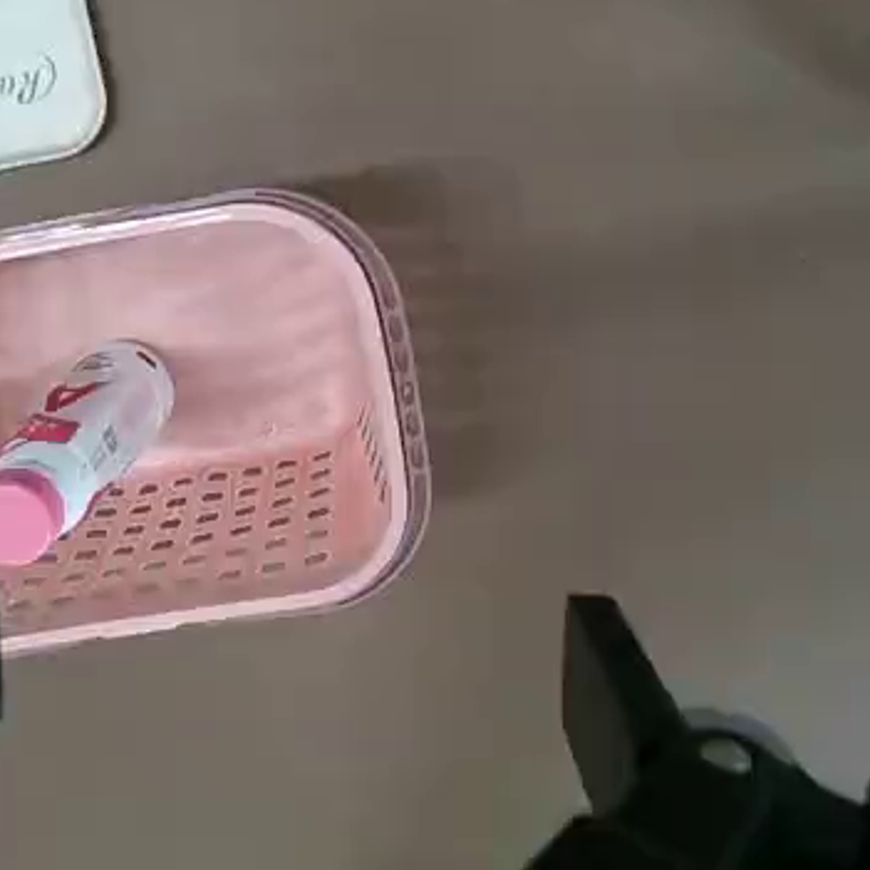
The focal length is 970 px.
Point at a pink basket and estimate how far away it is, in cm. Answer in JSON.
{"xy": [249, 345], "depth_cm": 59.9}
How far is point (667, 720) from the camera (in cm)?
10.7
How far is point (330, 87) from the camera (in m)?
0.569
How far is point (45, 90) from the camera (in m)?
0.570
